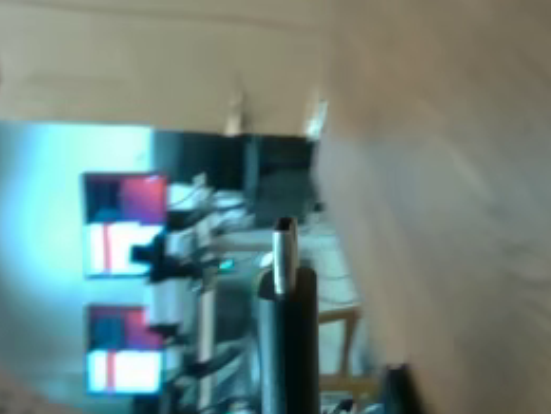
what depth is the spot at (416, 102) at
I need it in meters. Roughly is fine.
0.53 meters

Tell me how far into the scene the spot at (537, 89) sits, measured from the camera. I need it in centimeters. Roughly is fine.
36 centimeters

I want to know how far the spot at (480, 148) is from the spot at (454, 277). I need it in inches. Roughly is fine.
4 inches

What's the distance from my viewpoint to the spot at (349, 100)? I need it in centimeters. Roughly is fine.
71 centimeters

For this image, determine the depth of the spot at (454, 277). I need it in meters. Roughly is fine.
0.46 meters

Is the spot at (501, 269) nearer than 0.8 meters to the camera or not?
Yes

